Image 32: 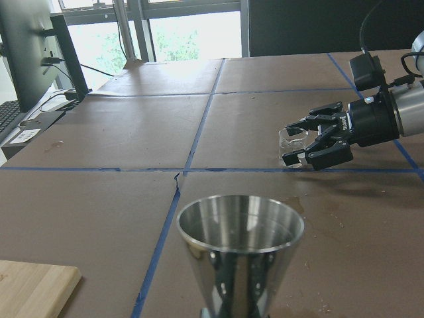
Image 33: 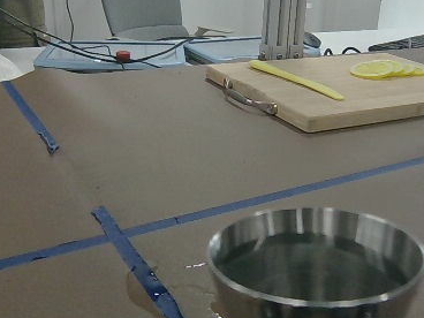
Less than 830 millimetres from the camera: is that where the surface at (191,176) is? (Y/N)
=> Y
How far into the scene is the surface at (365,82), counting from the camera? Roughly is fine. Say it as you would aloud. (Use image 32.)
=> four hundred nineteen millimetres
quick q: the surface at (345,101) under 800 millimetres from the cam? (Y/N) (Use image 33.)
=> Y
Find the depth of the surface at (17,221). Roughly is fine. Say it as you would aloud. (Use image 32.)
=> four hundred eighty-nine millimetres
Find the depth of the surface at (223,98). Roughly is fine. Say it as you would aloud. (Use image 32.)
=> eight hundred sixty-eight millimetres
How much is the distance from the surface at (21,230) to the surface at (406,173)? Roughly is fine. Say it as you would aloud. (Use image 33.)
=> three hundred five millimetres
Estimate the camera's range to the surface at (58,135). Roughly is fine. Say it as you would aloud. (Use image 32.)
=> seven hundred fifty-five millimetres
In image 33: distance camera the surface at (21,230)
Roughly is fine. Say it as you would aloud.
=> three hundred fifty-nine millimetres
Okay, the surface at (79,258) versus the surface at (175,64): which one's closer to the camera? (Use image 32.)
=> the surface at (79,258)
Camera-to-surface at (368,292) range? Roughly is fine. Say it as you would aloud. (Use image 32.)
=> three hundred thirty-eight millimetres
